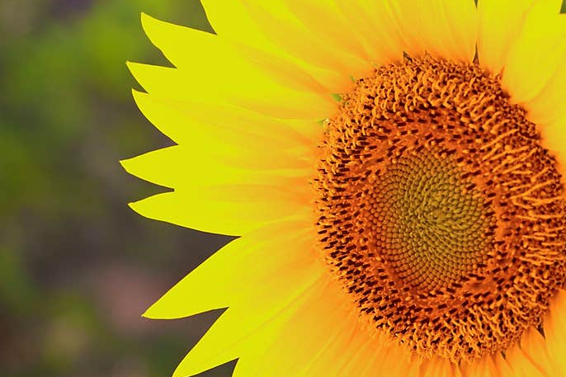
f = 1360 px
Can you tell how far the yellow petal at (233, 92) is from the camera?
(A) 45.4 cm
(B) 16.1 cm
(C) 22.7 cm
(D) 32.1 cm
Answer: (A)
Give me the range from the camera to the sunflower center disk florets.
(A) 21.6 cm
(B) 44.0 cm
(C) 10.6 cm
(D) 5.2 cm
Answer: (B)
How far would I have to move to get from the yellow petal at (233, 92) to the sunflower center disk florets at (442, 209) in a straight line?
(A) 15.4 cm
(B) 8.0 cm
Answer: (B)
